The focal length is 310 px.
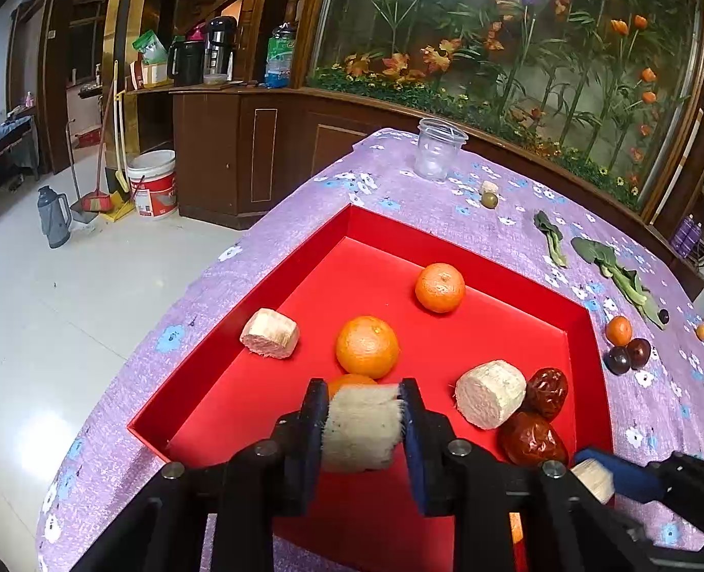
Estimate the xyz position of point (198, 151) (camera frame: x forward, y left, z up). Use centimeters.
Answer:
(131.6, 76.1, 67.2)

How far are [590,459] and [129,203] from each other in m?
2.171

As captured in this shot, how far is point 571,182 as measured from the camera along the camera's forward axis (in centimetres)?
108.7

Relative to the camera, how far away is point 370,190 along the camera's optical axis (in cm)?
36.9

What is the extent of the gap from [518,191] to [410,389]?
577mm

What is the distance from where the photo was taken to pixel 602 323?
0.869 feet

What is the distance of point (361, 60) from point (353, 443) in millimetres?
1460

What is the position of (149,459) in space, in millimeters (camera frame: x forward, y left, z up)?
(109, 98, -80)

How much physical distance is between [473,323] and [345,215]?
0.451 ft

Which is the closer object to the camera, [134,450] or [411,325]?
[134,450]

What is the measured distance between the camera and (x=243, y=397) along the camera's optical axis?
0.151 meters

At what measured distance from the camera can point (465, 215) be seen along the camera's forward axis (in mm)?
381

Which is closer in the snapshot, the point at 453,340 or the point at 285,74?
the point at 453,340

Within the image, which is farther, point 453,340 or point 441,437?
point 453,340

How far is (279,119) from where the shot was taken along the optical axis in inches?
49.97

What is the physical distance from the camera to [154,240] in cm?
139.8

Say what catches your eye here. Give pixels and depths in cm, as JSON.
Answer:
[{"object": "red tray", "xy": [242, 386], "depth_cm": 15.7}]

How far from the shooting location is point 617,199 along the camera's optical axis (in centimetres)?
106.8
